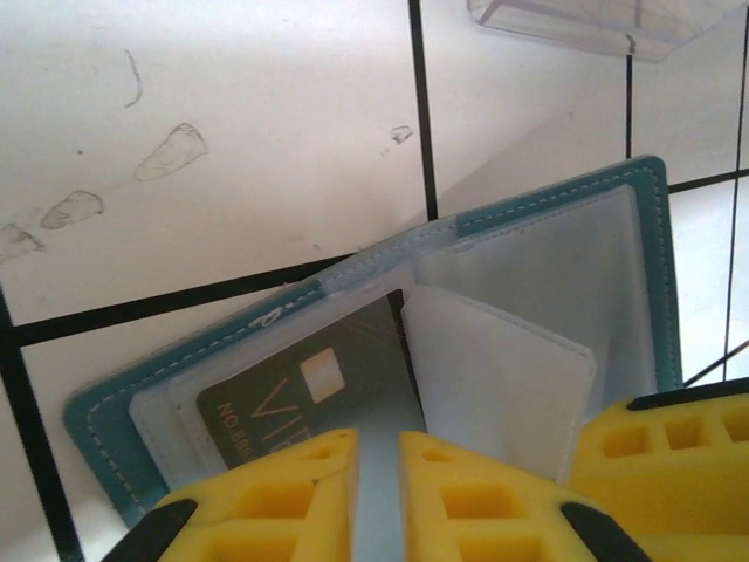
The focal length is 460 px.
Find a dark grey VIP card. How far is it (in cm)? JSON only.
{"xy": [339, 377], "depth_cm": 11.0}
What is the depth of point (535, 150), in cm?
14.9
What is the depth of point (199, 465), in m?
0.098
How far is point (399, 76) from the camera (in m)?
0.118
